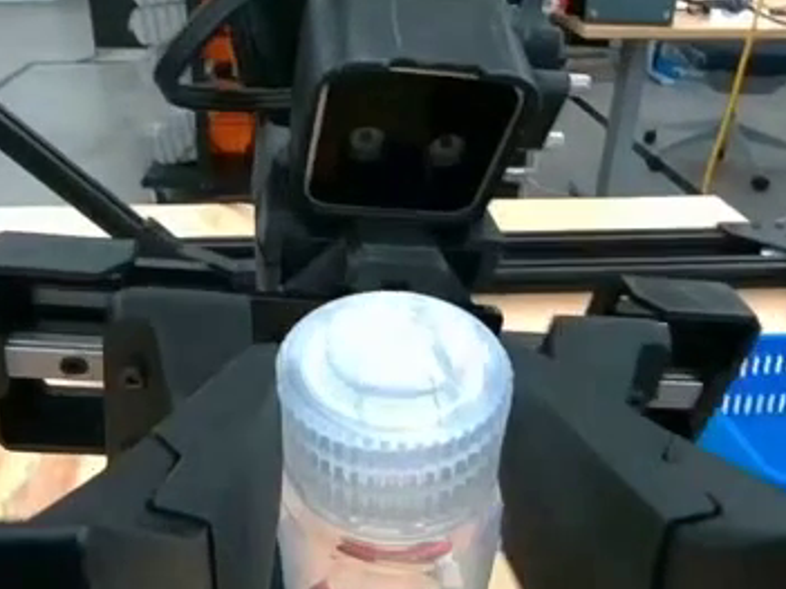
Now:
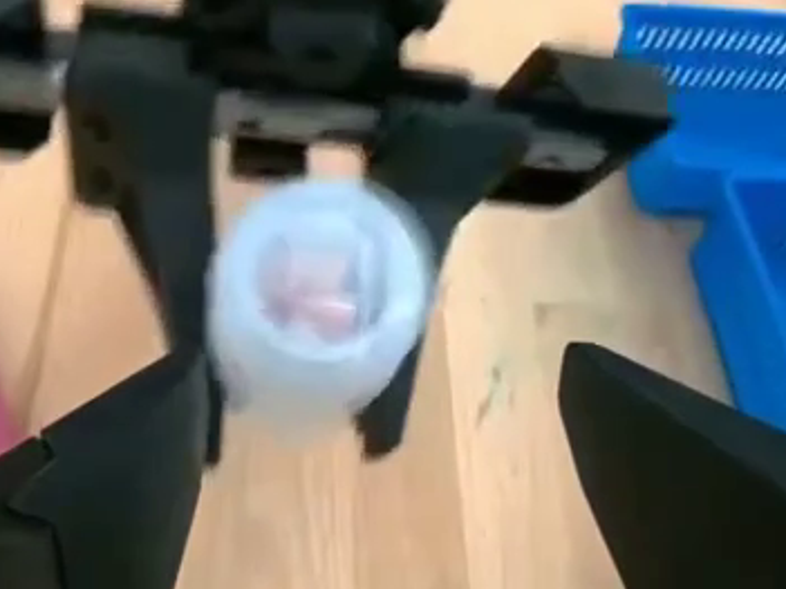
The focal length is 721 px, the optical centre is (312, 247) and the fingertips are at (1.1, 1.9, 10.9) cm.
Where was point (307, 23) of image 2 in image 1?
[380, 253]
